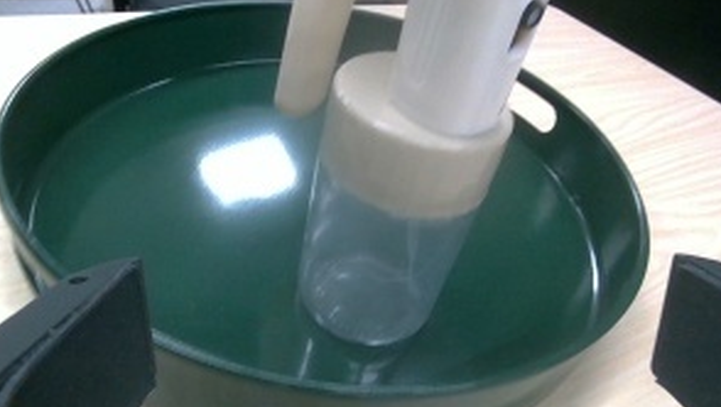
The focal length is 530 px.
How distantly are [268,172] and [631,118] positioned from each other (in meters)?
0.311

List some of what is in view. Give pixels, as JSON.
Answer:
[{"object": "clear spray bottle", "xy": [400, 204]}]

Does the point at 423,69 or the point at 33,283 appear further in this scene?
the point at 33,283

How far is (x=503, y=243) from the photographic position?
11.45 inches

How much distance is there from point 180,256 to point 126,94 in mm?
141

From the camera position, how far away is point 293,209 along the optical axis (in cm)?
28.4

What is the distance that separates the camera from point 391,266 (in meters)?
0.189

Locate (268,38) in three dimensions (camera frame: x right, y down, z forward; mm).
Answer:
(-67, -119, 394)

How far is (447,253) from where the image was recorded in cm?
19.3

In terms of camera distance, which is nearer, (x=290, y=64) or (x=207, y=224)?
(x=290, y=64)

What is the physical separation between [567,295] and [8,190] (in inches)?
10.22

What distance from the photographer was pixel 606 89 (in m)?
0.479

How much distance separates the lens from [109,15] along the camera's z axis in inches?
16.77

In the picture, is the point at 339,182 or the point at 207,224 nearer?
the point at 339,182

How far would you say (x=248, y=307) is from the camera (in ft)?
0.756

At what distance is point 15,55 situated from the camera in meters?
0.359

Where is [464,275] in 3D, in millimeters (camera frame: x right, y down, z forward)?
(52, 37, 267)

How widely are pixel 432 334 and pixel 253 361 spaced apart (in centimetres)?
7.9
